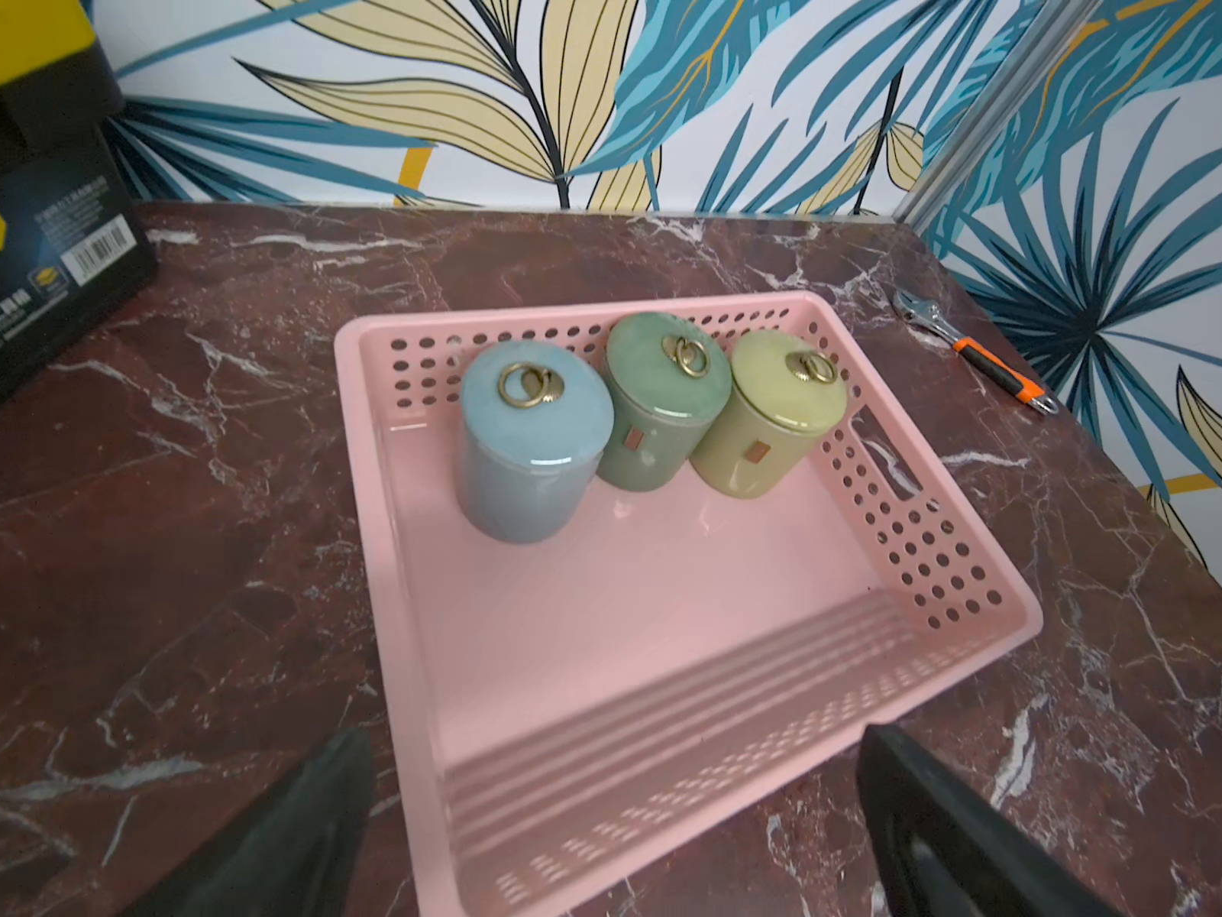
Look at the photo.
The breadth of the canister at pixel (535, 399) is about 70 millimetres.
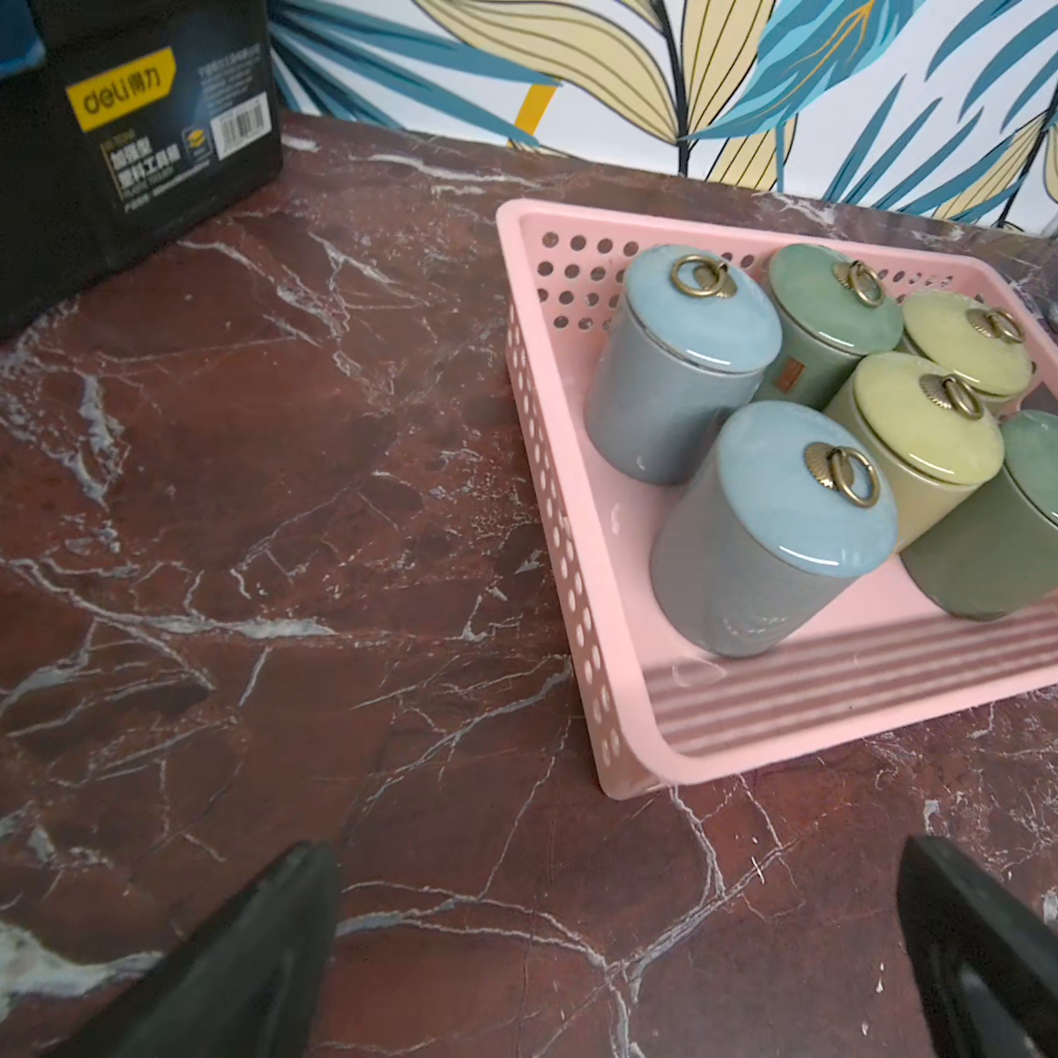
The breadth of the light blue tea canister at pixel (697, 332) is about 72 millimetres.
